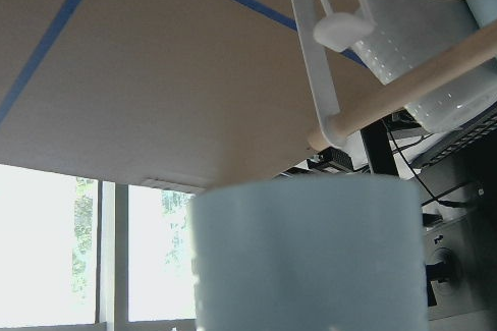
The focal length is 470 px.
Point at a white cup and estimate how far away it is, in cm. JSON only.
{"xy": [309, 262], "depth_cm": 9.6}
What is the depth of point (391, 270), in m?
0.10
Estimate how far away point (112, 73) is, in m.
0.46
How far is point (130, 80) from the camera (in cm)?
47.5
